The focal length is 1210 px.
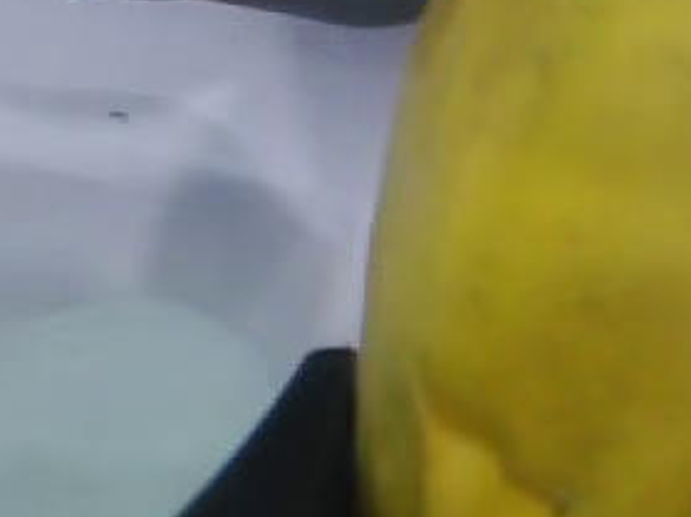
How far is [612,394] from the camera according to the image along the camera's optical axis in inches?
3.36

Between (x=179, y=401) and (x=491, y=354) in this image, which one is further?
(x=179, y=401)

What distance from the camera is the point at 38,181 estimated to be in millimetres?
280

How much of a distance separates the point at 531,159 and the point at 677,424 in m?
0.023

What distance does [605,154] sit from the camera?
0.081 meters

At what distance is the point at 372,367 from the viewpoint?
0.094 meters

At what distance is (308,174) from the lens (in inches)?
10.35

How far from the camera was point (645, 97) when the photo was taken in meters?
0.080

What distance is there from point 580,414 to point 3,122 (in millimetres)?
220

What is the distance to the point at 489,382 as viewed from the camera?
8.5 centimetres

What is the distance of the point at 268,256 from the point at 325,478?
0.171 metres

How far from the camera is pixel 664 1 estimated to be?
0.257 ft

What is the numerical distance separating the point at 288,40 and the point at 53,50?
5.3 centimetres

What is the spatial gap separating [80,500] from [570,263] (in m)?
0.218

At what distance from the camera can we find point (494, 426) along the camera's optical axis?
86 millimetres

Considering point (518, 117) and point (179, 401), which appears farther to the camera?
point (179, 401)

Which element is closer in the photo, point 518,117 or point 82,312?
point 518,117

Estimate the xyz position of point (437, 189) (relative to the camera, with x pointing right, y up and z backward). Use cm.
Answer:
(0.6, 0.5, -8.5)

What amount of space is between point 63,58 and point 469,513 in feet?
0.687

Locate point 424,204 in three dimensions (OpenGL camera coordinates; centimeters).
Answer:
(0.6, 0.4, -8.6)

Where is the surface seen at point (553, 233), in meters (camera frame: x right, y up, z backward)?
(0.014, 0.002, -0.082)
